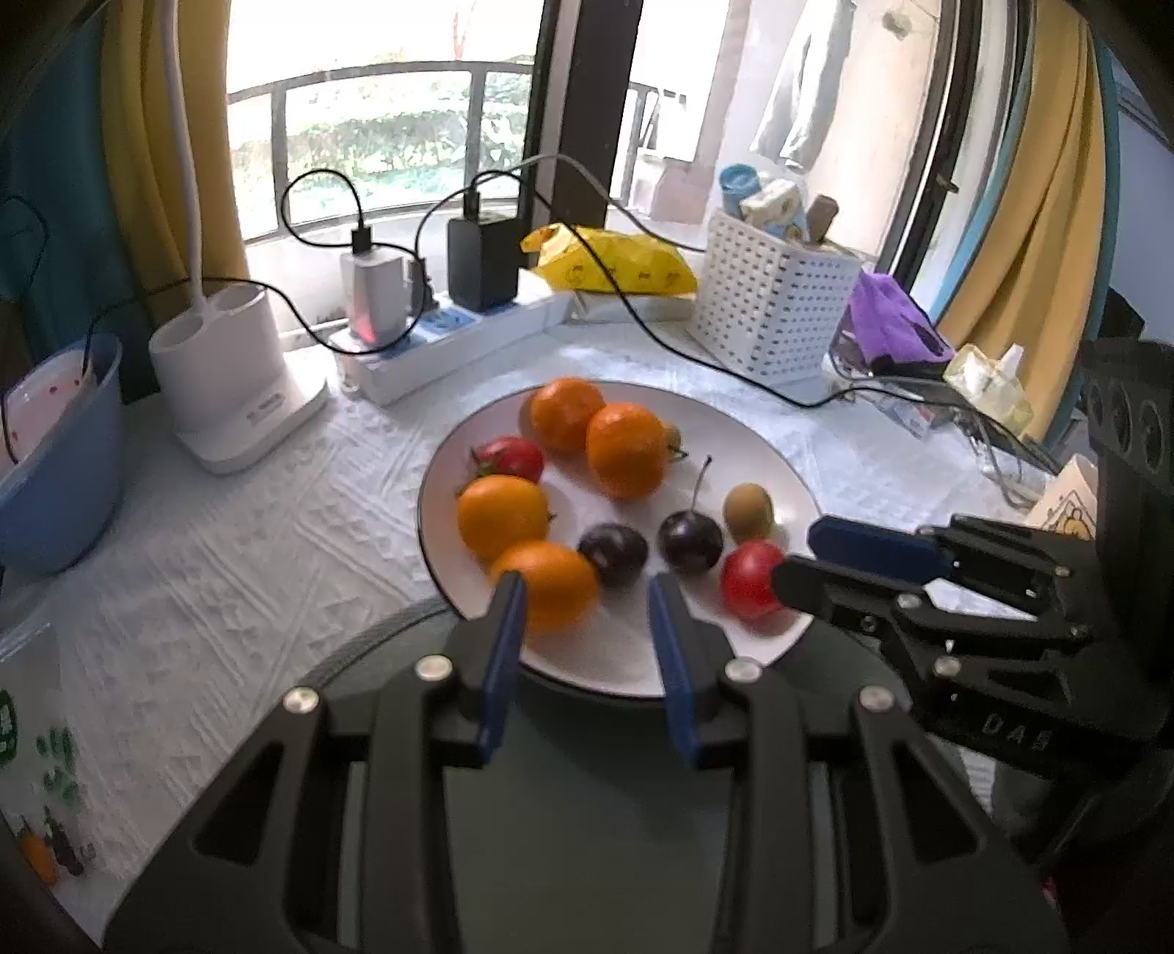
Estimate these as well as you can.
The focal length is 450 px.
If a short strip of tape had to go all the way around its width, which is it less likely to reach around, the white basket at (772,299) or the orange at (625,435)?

The white basket.

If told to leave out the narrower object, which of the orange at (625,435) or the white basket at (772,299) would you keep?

The white basket.

